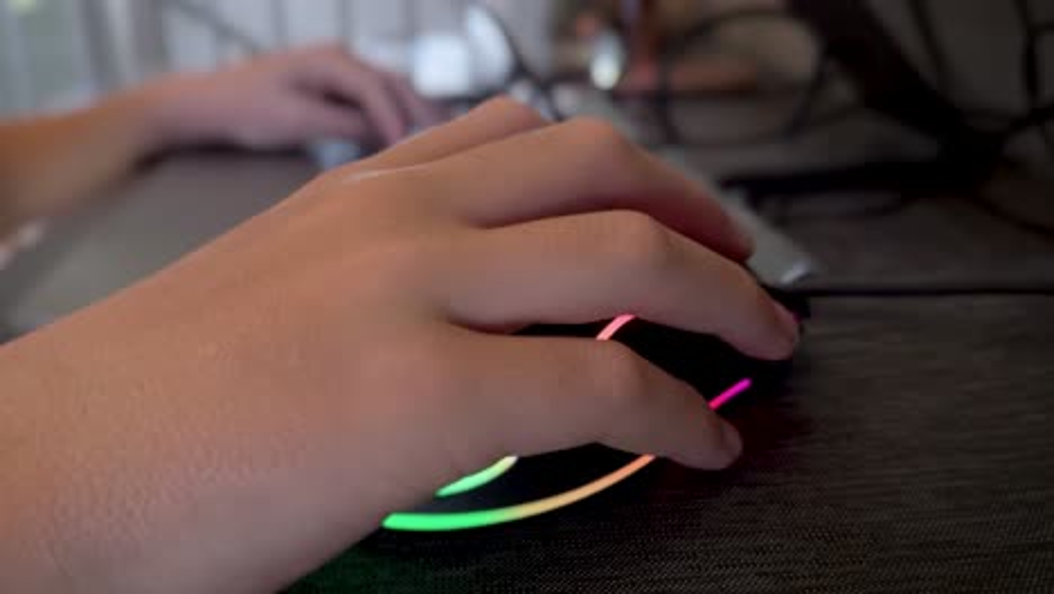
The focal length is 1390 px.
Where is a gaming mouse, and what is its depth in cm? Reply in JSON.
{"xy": [595, 460], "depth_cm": 32.5}
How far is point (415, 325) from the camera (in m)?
0.298
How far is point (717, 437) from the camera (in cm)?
32.7
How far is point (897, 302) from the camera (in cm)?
41.0
